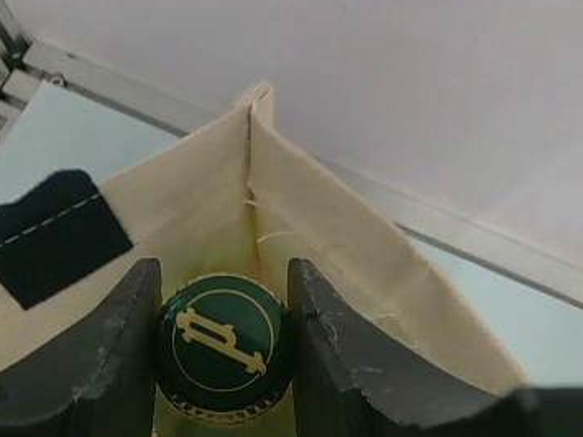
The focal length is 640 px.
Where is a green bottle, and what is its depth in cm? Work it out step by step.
Location: (222, 355)
Edges: (158, 383), (289, 383)
Apparent size = 289 − 158 = 131 px
Real size ≈ 2.5 cm
Distance from the camera = focal length × real size / apparent size = 640 × 2.5 / 131 = 12.2 cm
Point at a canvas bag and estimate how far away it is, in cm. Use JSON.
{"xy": [234, 199], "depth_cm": 20.4}
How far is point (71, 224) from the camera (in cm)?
18.0
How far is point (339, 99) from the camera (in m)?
0.375
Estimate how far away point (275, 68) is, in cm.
37.8
